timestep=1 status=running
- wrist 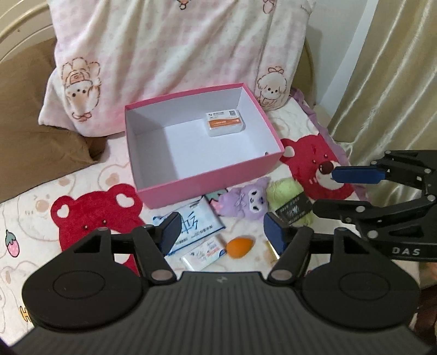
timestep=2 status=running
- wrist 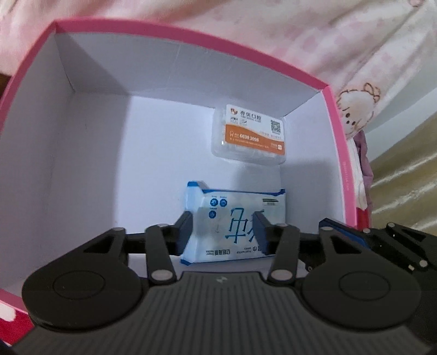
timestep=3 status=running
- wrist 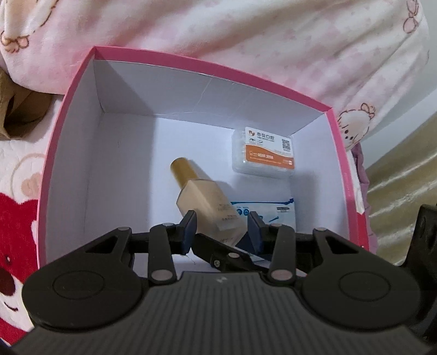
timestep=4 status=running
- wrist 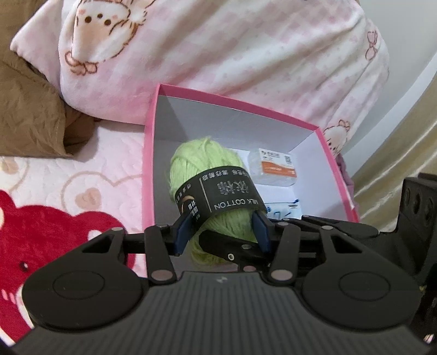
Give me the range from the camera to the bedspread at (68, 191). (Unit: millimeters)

201 mm

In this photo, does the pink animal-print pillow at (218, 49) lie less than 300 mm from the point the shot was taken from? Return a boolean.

True

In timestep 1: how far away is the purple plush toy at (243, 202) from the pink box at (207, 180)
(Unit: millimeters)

89 mm

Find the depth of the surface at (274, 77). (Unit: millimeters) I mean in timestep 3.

223 mm

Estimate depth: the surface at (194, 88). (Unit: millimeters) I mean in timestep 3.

197 mm

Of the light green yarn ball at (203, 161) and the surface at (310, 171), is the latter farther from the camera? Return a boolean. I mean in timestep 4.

True

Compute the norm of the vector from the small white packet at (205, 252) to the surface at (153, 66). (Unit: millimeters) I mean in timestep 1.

389 mm

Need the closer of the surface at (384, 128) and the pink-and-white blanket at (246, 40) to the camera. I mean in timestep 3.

The pink-and-white blanket at (246, 40)

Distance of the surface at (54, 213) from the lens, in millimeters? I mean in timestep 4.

180 mm

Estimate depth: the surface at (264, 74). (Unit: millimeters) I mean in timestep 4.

272 mm

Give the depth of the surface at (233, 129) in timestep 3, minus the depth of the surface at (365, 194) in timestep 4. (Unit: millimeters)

-360 mm

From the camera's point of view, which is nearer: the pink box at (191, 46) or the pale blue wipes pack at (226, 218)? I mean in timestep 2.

The pink box

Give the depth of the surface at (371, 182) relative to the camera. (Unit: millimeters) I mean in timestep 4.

613 mm

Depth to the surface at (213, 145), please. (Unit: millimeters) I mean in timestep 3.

265 mm

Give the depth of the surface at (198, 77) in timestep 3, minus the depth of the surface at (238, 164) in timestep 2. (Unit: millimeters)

-58 mm

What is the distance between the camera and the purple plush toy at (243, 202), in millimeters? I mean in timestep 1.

400 mm

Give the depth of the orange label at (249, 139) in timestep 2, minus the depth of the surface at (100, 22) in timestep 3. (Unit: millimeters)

97 mm

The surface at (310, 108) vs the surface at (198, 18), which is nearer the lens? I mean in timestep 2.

The surface at (198, 18)

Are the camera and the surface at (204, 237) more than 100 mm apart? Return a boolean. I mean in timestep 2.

True

